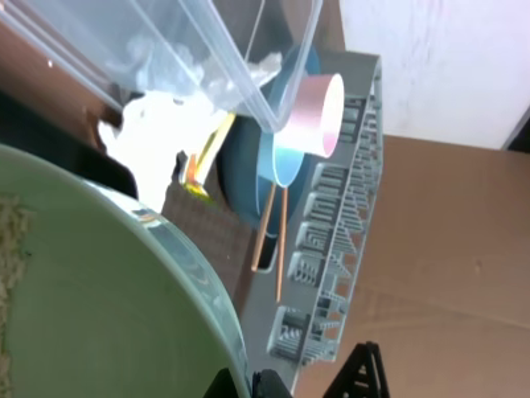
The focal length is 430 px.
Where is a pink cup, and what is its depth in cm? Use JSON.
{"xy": [308, 134], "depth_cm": 38.4}
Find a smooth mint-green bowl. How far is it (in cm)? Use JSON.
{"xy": [123, 337], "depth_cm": 11.9}
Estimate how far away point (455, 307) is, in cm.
105.0
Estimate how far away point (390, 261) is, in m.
1.11
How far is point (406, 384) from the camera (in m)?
1.05
